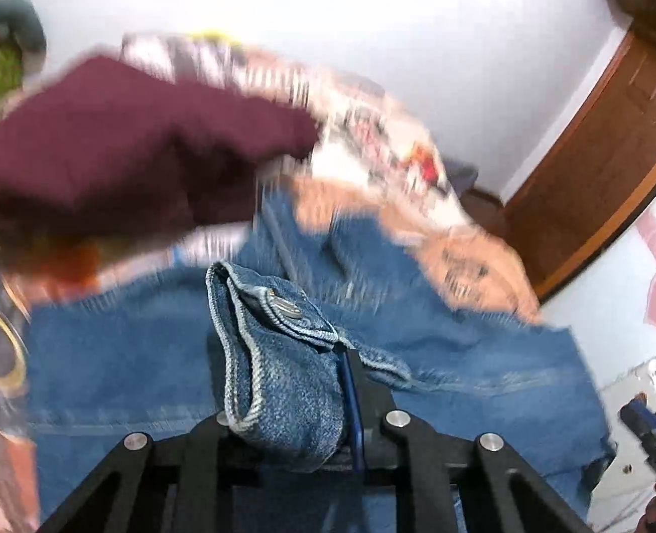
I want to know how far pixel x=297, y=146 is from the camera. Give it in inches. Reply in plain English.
Pixel x=297, y=146 lies at roughly 10 inches from the camera.
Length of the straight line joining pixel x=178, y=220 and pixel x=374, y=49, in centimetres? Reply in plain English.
As the crow flies, pixel x=178, y=220 to pixel x=374, y=49 is 137 centimetres.
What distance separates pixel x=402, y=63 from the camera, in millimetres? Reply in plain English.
The distance between the lens and pixel x=402, y=63 is 1215 millimetres.
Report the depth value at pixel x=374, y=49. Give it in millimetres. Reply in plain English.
Relative to the camera, pixel x=374, y=49 sits at a depth of 1143 millimetres.
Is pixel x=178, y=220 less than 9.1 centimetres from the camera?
No
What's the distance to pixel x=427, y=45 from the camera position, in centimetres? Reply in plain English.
Measured from the camera, pixel x=427, y=45 is 113 centimetres away.
